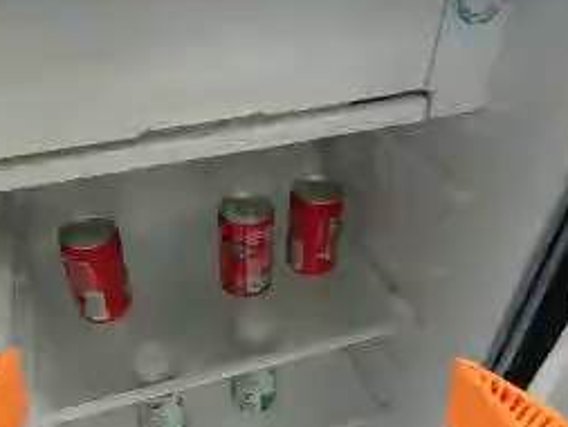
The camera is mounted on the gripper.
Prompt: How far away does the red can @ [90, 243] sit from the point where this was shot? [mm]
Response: 497 mm

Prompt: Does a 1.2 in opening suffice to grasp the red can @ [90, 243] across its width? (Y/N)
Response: N

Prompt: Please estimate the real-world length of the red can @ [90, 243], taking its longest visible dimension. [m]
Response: 0.106 m

